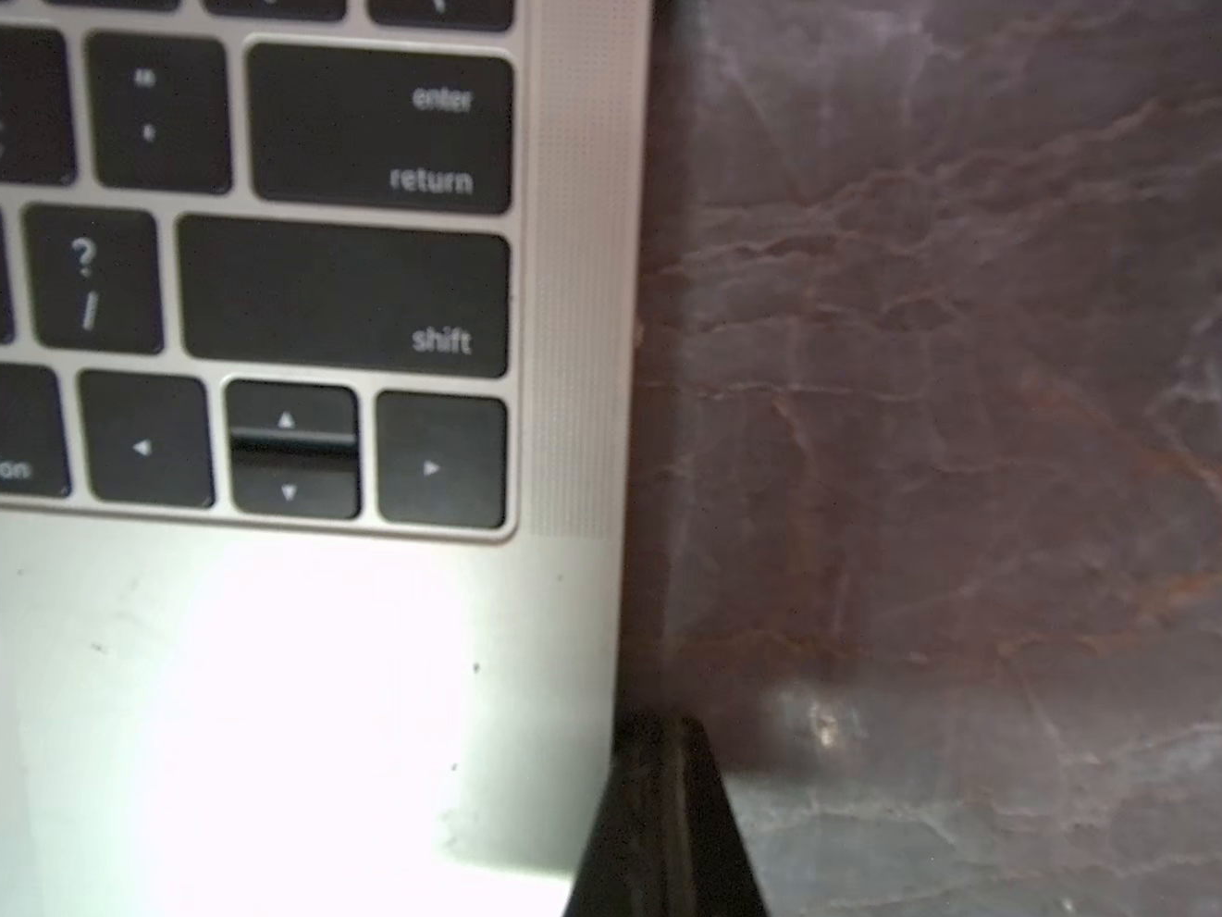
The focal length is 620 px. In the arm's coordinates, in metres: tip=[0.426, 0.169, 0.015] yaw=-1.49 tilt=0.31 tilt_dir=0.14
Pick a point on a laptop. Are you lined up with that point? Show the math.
Laptop: at (215, 127)
Going straight down, the gripper lands at: (661, 757)
Error right in the image: about -0.053 m
Error up in the image: about 0.083 m
Image right, in the arm's axes = (cos(yaw), sin(yaw)) = (cos(-1.49), sin(-1.49)) = (0.081, -0.997)
Image up, in the arm's axes = (-sin(yaw), cos(yaw)) = (0.997, 0.081)
Move = error right * image right + error up * image up = -0.053 * (0.081, -0.997) + 0.083 * (0.997, 0.081) = (0.078, 0.060) m
Target = tip + move = (0.426, 0.169) + (0.078, 0.060) = (0.504, 0.229) m
Distance to move = sqrt(0.078^2 + 0.060^2) = 0.098 m
Lined up (within 0.02 m)? 0.098 >= 0.02, so no
